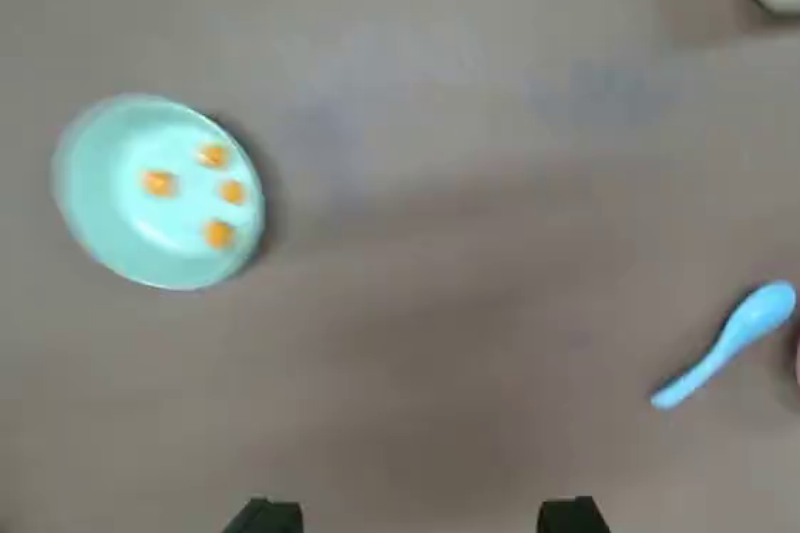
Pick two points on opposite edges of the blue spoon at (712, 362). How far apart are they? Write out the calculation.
Real span ≈ 14.7 cm
Edges: (667, 408), (791, 284)
Span in pixels = sqrt((791 - 667)^2 + (408 - 284)^2) = 175 px
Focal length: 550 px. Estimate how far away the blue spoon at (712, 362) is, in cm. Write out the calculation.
Depth = focal length * real span / span in pixels = 550 * 14.7 / 175 = 46.2 cm
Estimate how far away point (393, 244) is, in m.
0.424
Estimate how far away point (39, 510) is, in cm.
46.4
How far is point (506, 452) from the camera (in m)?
0.498
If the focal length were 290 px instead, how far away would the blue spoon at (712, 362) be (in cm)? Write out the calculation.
Depth = focal length * real span / span in pixels = 290 * 14.7 / 175 = 24.4 cm
